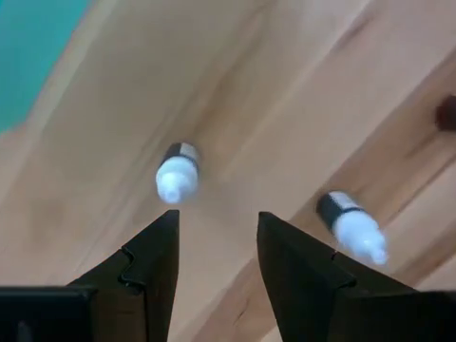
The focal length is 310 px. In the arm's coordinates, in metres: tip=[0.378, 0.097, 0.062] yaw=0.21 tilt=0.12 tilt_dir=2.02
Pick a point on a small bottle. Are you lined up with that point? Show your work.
Small bottle: pixel (177, 175)
Going straight down, the gripper lands at: (217, 184)
Offset right in the image ≈ -0.017 m
Offset up in the image ≈ 0.014 m
Image right, in the arm's axes = (cos(yaw), sin(yaw)) = (cos(0.21), sin(0.21)) = (0.978, 0.208)
Image up, in the arm's axes = (-sin(yaw), cos(yaw)) = (-0.208, 0.978)
Move = offset right × image right + offset up × image up = -0.017 × (0.978, 0.208) + 0.014 × (-0.208, 0.978) = (-0.020, 0.010) m
Target = tip + move = (0.378, 0.097) + (-0.020, 0.010) = (0.358, 0.107) m
Length of the move = √((-0.020)² + 0.010²) = 0.022 m
Lined up (within 0.02 m)? 0.022 ≥ 0.02, so no
